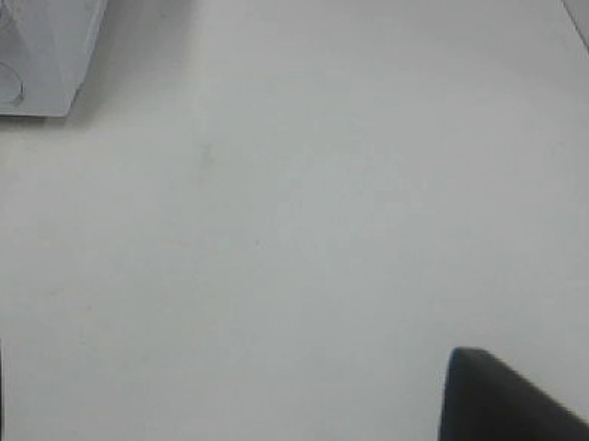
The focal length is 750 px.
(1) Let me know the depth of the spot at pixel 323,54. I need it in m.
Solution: 0.603 m
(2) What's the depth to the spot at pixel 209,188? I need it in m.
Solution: 0.493 m
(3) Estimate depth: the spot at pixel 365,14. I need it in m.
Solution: 0.647 m
